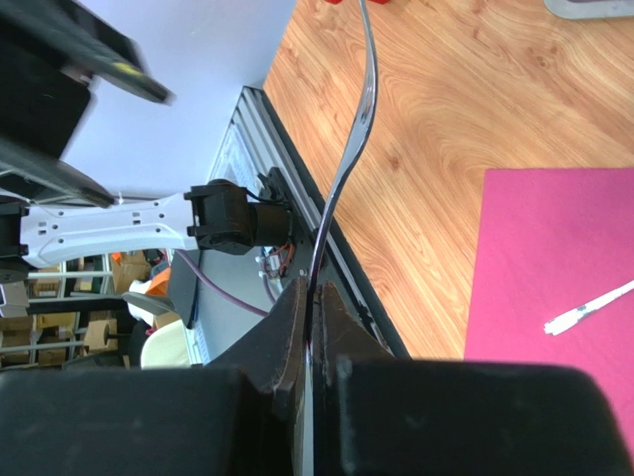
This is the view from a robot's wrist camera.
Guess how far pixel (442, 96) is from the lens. About 0.404m from the camera.
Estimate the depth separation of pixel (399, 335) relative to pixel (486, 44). 0.082m, approximately.
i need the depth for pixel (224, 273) Roughly 0.834m.
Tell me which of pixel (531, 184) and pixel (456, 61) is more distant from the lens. Pixel (456, 61) is further away.
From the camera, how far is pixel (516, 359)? The camera is 0.338m from pixel (516, 359).
